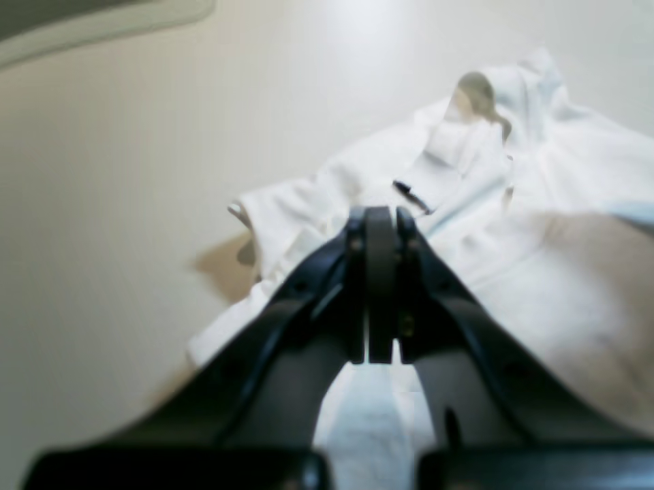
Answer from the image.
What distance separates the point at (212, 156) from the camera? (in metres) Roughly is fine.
0.28 m
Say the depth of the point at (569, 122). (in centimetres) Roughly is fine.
22 cm
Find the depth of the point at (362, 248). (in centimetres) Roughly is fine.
10 cm
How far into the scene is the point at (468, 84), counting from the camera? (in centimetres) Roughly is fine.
21 cm
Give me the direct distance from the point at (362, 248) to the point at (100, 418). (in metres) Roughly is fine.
0.18 m
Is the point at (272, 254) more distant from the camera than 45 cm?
No
